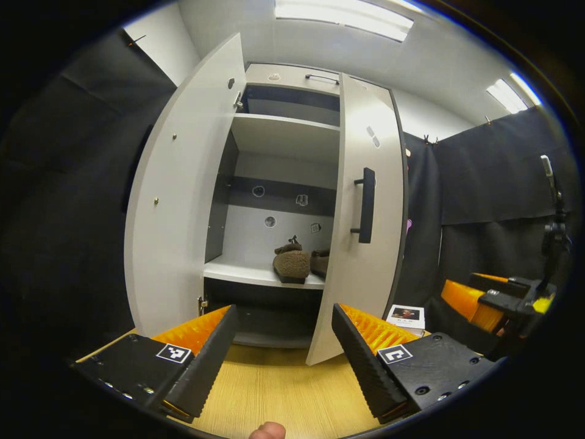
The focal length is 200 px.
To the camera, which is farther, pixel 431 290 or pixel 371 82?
pixel 431 290

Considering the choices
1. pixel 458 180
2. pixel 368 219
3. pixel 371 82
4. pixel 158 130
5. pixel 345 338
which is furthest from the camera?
pixel 458 180

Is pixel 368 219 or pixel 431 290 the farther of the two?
pixel 431 290

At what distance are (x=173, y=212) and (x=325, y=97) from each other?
1.944ft

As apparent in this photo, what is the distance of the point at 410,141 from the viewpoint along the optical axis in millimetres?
1075

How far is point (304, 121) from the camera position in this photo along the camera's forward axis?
476mm

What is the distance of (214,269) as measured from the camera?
1.538 feet

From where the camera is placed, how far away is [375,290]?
42.5 centimetres

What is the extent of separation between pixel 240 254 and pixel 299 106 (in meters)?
0.675

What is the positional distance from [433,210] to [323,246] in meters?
0.863

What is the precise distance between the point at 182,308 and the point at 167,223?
19.4cm

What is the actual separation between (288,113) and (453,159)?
3.750 ft

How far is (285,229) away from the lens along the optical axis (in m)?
0.746

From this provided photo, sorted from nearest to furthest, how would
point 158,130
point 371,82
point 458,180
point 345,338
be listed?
point 345,338
point 158,130
point 371,82
point 458,180

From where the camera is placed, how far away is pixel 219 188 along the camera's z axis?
561 millimetres

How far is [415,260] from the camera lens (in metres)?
1.033

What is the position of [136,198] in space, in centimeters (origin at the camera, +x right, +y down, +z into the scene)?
(-16.9, -2.7, 16.1)

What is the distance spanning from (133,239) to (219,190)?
425 millimetres

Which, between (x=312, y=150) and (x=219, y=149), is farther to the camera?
(x=312, y=150)

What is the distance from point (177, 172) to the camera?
247 mm

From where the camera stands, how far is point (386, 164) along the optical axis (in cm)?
43.5

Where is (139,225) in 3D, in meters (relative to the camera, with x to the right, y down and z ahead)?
(-0.172, 0.007, 0.170)

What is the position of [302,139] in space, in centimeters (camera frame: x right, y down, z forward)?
(3.1, -28.8, 56.9)
